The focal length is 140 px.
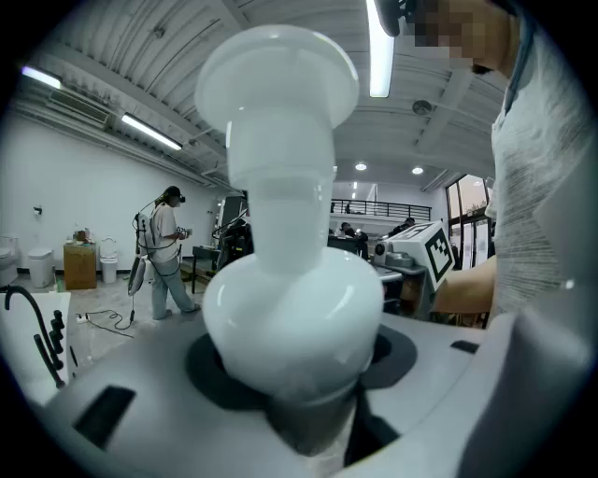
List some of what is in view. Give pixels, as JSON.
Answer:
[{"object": "bottle", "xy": [281, 262]}]

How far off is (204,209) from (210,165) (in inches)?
55.46

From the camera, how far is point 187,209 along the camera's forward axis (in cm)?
329.9

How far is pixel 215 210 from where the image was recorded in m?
4.279

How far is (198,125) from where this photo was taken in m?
1.749

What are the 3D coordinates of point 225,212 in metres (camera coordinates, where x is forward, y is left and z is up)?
(2.925, 1.657, 0.583)

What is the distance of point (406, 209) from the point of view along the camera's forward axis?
643.3 centimetres

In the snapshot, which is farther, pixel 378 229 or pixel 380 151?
pixel 378 229

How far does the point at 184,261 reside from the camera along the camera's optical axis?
3.245 meters

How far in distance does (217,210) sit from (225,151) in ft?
7.872

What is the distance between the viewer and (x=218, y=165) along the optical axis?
3044mm

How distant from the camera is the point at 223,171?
3042 millimetres

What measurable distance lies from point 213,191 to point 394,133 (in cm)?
497.3

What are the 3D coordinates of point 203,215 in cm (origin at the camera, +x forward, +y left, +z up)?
(383.7, 297.2, 71.6)

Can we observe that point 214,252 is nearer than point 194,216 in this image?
Yes

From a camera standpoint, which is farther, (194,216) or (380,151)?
(194,216)

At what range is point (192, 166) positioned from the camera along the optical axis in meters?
3.095

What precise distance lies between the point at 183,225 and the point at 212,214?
3.598 ft
